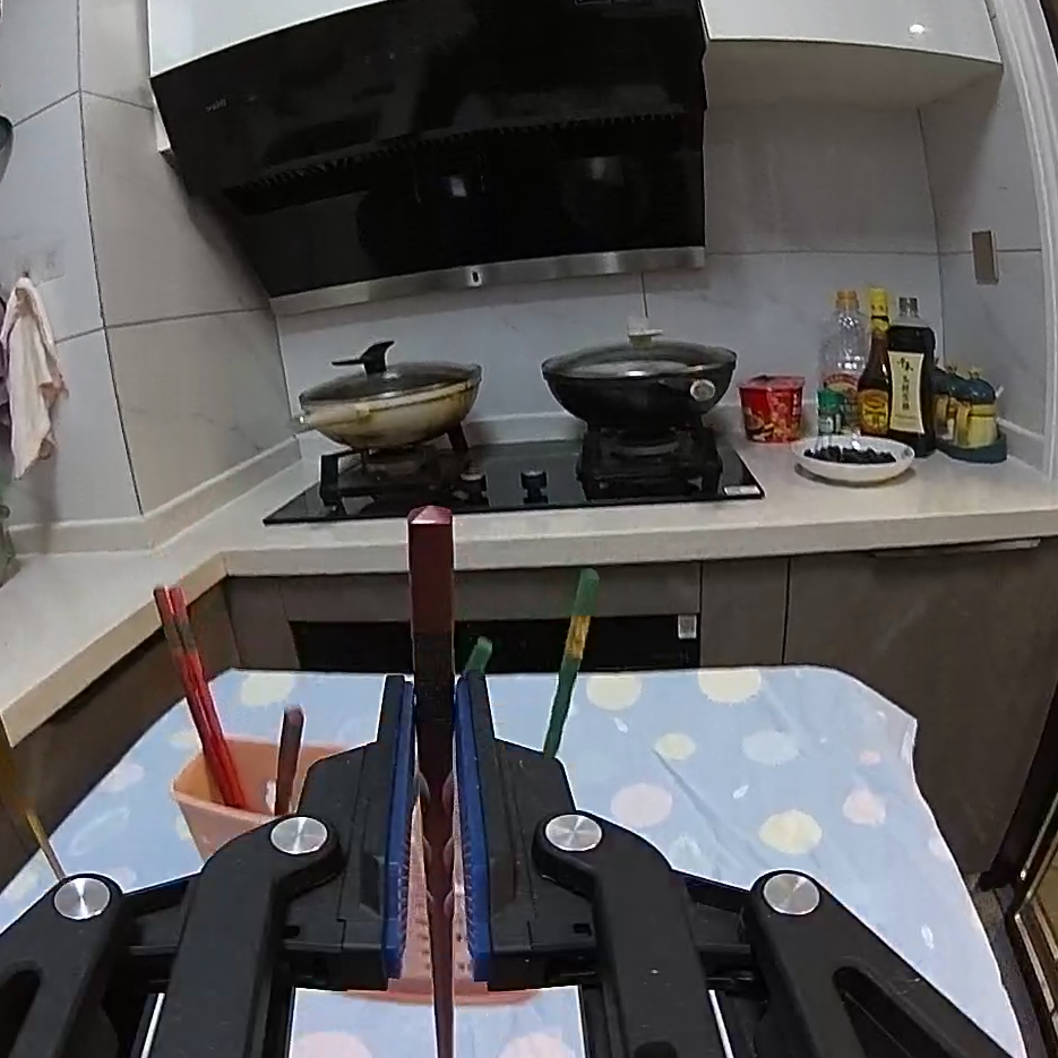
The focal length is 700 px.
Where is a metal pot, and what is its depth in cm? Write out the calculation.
Location: (392, 405)
Edge pixels: (325, 382), (462, 420)
Apparent size = sqrt((462 - 325)**2 + (420 - 382)**2) = 142 px
True size ~ 24.1 cm
Distance from the camera = focal length * true size / apparent size = 700 * 24.1 / 142 = 118.8 cm
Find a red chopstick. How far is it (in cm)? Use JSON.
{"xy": [172, 604], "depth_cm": 37.5}
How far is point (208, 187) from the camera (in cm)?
109.3
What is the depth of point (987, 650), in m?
0.777
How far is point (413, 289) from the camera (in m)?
1.350
